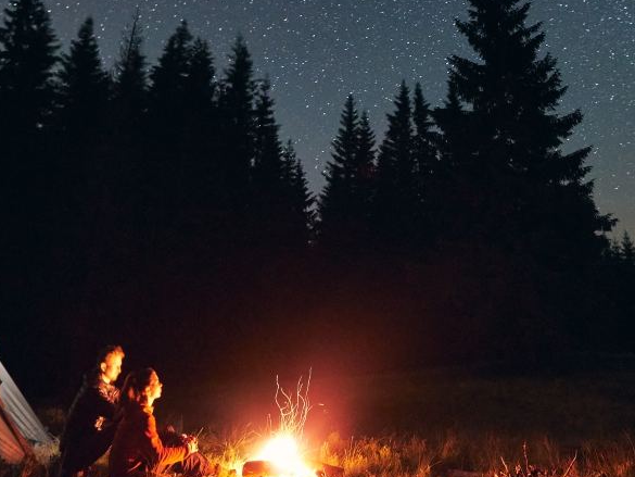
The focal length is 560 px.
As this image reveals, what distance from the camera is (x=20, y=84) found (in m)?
24.5

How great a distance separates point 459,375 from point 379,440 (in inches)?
450

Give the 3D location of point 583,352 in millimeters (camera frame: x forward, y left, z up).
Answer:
(25637, -10824, -4727)

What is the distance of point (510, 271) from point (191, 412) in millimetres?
12444

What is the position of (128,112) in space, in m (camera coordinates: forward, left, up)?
(22.00, 7.89, 5.24)

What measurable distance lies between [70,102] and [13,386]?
21352 millimetres

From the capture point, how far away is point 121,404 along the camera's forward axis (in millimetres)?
6587

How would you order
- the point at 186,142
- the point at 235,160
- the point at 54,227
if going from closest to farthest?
the point at 54,227 → the point at 186,142 → the point at 235,160

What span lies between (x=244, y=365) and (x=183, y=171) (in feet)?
34.5

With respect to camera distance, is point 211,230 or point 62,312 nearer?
point 62,312

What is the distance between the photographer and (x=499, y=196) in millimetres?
22275

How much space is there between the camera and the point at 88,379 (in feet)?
22.8

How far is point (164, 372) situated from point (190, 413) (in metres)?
10.4

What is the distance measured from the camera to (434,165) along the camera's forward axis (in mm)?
24481

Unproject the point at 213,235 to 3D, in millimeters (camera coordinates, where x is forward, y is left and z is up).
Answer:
(28310, 5517, 186)

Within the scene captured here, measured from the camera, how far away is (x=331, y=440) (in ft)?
35.2

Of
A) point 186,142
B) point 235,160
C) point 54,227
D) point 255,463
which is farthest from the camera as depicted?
point 235,160

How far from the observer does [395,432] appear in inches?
504

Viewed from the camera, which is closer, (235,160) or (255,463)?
(255,463)

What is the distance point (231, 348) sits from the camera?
28.9m

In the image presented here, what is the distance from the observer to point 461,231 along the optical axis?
2265 cm

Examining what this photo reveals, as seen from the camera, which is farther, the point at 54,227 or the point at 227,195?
the point at 227,195

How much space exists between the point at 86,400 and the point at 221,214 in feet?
72.6
